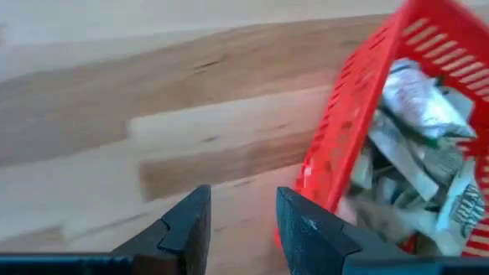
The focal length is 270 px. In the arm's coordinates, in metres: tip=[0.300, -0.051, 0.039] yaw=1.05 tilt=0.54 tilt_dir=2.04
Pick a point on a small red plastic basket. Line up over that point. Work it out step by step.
Small red plastic basket: pixel (434, 33)
Going straight down, the gripper lands at: (217, 195)
Offset right in the image ≈ 0.101 m
Offset up in the image ≈ 0.082 m
Image right, in the arm's axes = (cos(yaw), sin(yaw)) = (cos(1.05), sin(1.05)) = (0.498, 0.867)
Image up, in the arm's axes = (-sin(yaw), cos(yaw)) = (-0.867, 0.498)
Move = offset right · image right + offset up · image up = 0.101 · (0.498, 0.867) + 0.082 · (-0.867, 0.498) = (-0.021, 0.128) m
Target = tip + move = (0.300, -0.051) + (-0.021, 0.128) = (0.279, 0.077) m
Length of the move = √((-0.021)² + 0.128²) = 0.130 m
Already lined up (within 0.02 m)? 0.130 ≥ 0.02, so no
